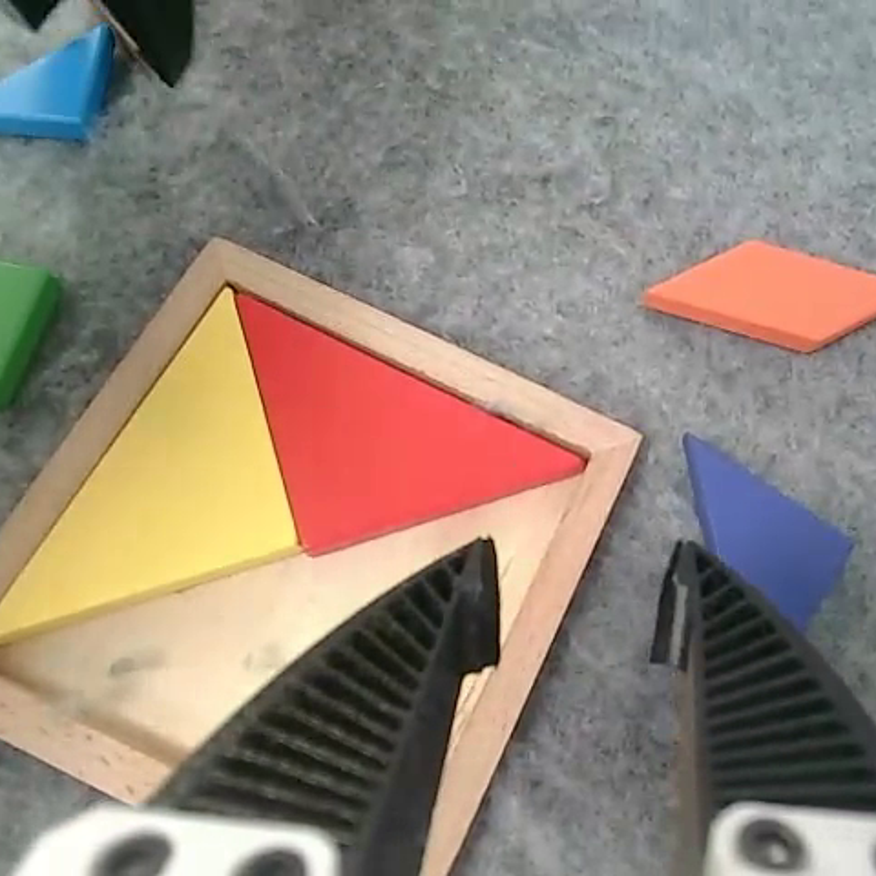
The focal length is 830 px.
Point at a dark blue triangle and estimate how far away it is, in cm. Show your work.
Pixel: (778, 546)
Opposite edges: (693, 489), (833, 589)
Span in pixels = √((833 − 693)² + (589 − 489)²) = 172 px
True span ≈ 4.0 cm
Depth = focal length × true span ÷ span in pixels = 830 × 4.0 ÷ 172 = 19.3 cm
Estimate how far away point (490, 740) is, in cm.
18.7
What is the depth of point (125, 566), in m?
0.187
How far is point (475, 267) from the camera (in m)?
0.229
